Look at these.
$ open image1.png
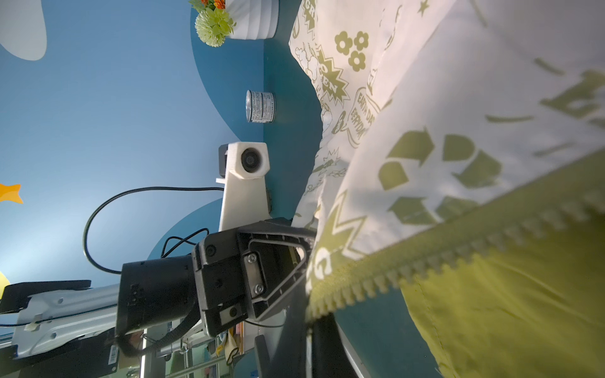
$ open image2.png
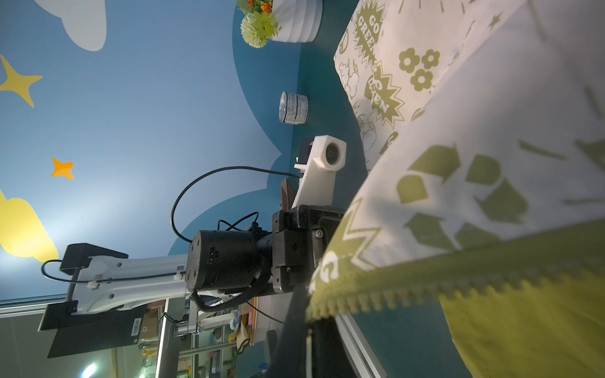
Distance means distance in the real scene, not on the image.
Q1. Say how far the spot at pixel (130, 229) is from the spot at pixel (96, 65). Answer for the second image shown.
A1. Roughly 17.5 inches

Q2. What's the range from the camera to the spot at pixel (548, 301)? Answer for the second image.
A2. Roughly 4.9 inches

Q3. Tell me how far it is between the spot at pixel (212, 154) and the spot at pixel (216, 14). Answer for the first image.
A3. Roughly 15.0 inches

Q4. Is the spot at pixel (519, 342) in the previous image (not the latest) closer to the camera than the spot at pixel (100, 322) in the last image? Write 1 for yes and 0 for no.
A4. 1

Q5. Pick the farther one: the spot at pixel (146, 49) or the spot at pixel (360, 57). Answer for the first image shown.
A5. The spot at pixel (146, 49)

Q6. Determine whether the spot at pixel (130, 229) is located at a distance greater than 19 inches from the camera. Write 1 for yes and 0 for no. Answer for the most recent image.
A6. 1

